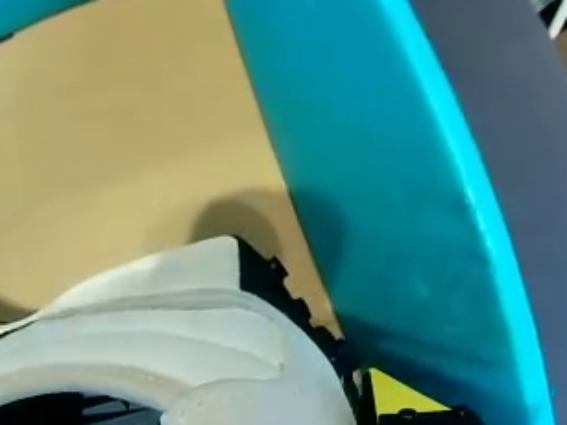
Give me the depth of the spot at pixel 287,109.
Roughly 180 millimetres from the viewpoint.
Which of the spot at pixel 337,206 and the spot at pixel 530,78 is the camera farther from?
That's the spot at pixel 530,78.
What's the camera depth reading for the spot at pixel 324,265?
It's roughly 202 millimetres from the lens.
I'd like the distance from the camera to the spot at pixel 333,298.
The spot at pixel 333,298 sits about 204 millimetres away.
Is the spot at pixel 65,231 less than 90 millimetres away from where the picture was taken?
nope
please estimate depth for the spot at pixel 335,178
Approximately 154 millimetres.
Can you estimate how far the spot at pixel 65,231 is from the spot at pixel 530,78?
approx 376 millimetres
